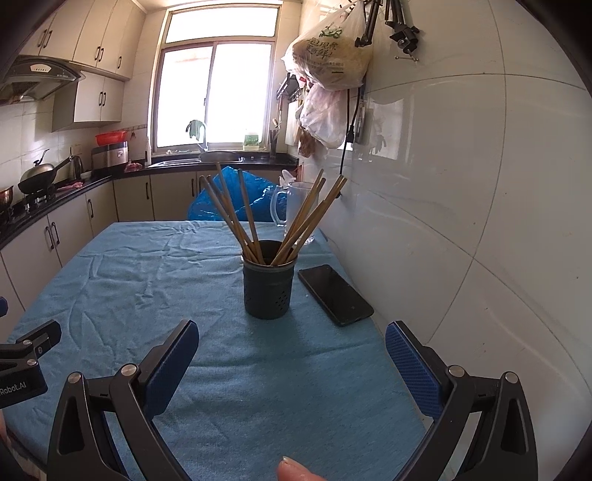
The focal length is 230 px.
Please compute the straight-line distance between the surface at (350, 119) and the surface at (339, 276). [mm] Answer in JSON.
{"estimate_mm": 535}
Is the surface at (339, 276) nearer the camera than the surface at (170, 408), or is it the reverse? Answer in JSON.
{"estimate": "surface at (170, 408)"}
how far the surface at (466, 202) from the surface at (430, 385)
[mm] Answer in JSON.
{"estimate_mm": 334}
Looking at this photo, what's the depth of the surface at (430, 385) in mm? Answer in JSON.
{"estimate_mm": 61}
